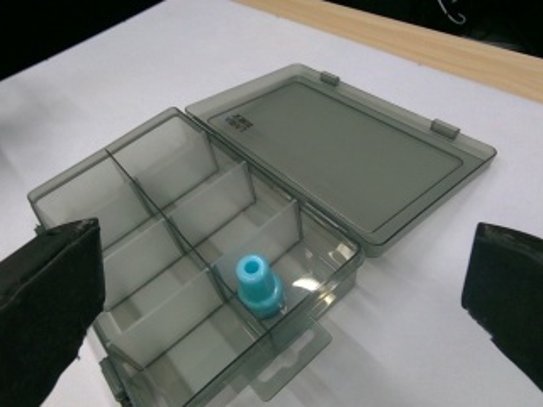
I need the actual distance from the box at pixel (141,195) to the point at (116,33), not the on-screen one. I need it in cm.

Approximately 37.3 centimetres

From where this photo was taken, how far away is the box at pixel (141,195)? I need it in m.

Approximately 0.254 metres

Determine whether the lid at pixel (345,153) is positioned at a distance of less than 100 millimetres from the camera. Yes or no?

No

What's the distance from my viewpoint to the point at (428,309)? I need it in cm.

Approximately 21.0 centimetres

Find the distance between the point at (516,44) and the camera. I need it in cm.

Approximately 121.5 centimetres

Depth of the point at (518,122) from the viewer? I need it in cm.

Approximately 29.0 centimetres

